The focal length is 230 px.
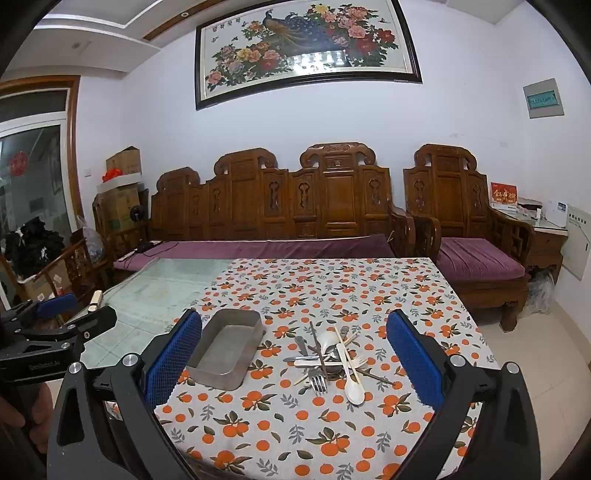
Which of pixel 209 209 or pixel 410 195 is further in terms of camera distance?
pixel 209 209

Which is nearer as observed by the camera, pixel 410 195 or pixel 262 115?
pixel 410 195

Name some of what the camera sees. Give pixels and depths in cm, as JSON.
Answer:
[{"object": "empty rectangular metal tray", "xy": [207, 366], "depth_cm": 42.7}, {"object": "white plastic spoon", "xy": [352, 388], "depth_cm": 34.7}]

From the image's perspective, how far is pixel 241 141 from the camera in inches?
62.75

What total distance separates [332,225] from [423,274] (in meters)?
0.868

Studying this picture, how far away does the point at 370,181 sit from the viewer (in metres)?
1.428

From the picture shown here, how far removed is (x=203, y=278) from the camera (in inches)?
33.77

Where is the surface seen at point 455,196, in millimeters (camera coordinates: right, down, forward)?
(1131, -371, 1271)

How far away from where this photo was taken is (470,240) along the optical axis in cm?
119.1

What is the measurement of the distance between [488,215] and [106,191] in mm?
3232

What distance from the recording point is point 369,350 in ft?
1.442

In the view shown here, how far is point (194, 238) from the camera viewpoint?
1.808 meters

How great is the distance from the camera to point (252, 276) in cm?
84.0

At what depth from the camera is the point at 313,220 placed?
1550mm

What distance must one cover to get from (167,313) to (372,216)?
4.294ft

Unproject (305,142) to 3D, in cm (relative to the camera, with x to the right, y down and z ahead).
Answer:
(8.2, -75.8, 149.6)

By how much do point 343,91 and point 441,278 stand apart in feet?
4.552

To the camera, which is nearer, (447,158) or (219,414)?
(219,414)
